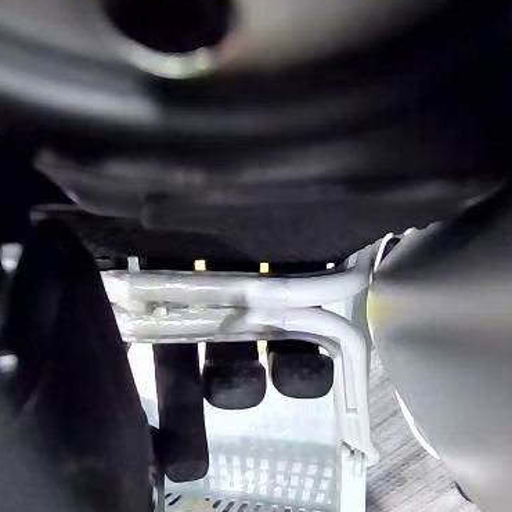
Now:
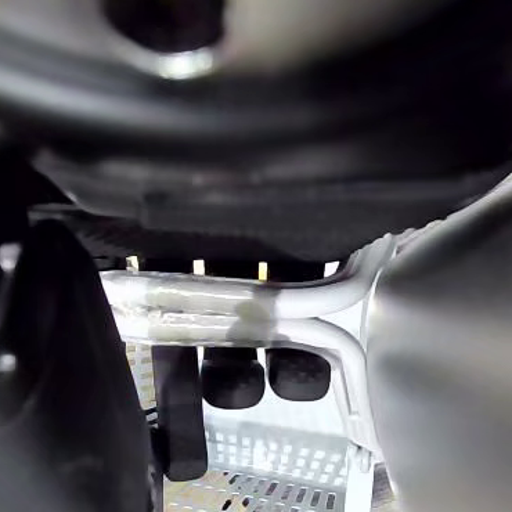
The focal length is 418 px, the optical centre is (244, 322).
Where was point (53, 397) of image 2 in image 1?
on the gripper
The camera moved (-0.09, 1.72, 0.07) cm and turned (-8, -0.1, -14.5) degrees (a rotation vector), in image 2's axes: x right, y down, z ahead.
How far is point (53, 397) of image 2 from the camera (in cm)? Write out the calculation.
Match in image 1: it moves with the camera, so can't triangulate
Depth by eye ~ 5.5 cm
